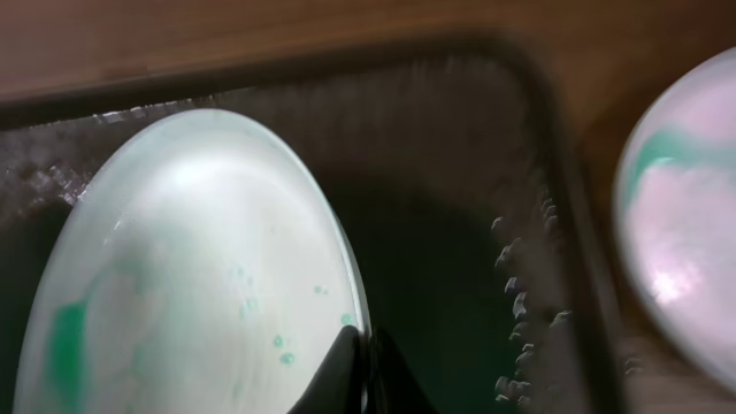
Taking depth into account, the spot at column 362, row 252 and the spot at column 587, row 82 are 17.3 cm apart.
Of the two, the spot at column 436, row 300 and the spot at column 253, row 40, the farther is the spot at column 253, row 40.
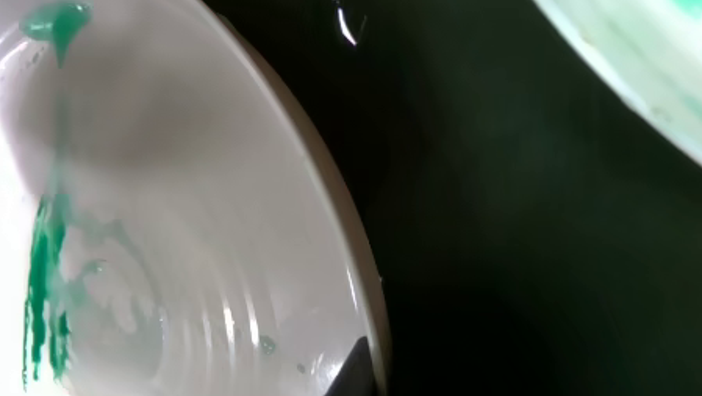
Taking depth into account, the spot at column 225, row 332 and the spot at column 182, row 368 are 2.0 cm apart.
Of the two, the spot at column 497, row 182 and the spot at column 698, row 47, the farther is the spot at column 497, row 182.
